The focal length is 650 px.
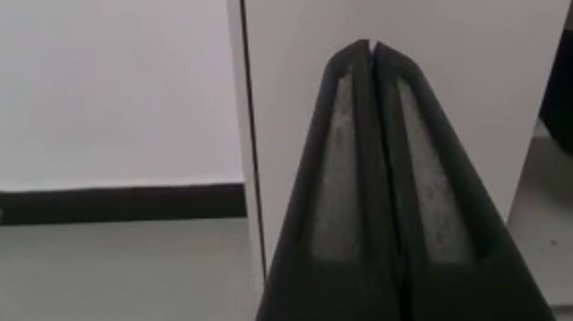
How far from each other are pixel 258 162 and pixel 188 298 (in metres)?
0.480

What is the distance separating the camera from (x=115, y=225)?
1.100 meters

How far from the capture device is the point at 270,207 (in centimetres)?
64.3

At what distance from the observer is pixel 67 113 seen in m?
0.952

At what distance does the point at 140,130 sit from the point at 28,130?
0.163 meters

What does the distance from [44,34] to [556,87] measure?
0.648 meters

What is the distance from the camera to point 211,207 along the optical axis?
3.535 ft

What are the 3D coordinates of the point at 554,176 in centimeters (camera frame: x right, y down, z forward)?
(40.2, 2.4, 95.9)

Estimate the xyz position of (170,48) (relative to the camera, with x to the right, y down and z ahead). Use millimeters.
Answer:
(-156, -152, 875)

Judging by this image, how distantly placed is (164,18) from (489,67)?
46.2cm

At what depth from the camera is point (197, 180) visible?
3.444 ft

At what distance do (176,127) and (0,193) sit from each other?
0.311 m

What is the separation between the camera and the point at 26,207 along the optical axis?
1068 mm

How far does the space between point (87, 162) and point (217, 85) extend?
25.4 centimetres

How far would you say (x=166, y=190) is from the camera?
41.38 inches

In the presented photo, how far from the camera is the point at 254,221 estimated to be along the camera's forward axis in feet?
2.150

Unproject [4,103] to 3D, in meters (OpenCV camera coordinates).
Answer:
(-0.398, -0.083, 0.936)

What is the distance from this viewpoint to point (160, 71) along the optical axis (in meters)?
0.904
